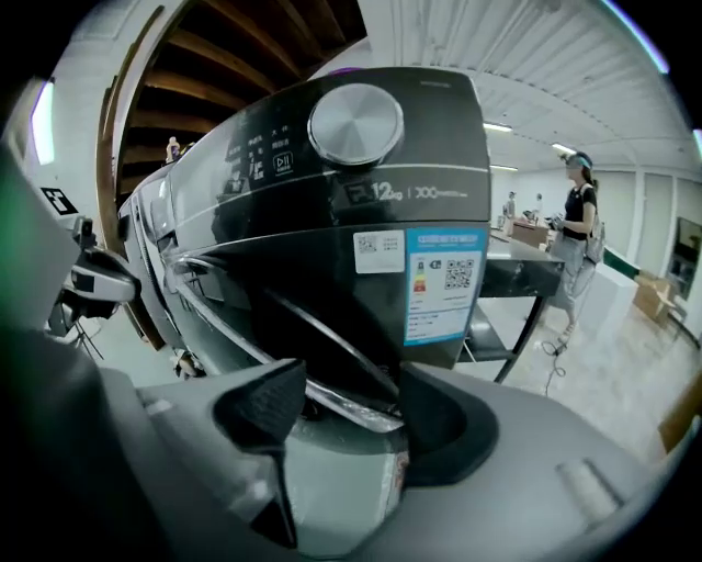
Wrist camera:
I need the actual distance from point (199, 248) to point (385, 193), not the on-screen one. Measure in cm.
22.3 cm
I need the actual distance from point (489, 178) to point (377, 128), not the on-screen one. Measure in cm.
8.8 cm
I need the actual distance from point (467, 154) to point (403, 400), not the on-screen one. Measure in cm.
16.9 cm
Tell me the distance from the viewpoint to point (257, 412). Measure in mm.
51 mm
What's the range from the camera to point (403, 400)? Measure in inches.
3.4 in
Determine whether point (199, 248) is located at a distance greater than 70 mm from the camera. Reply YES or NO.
YES
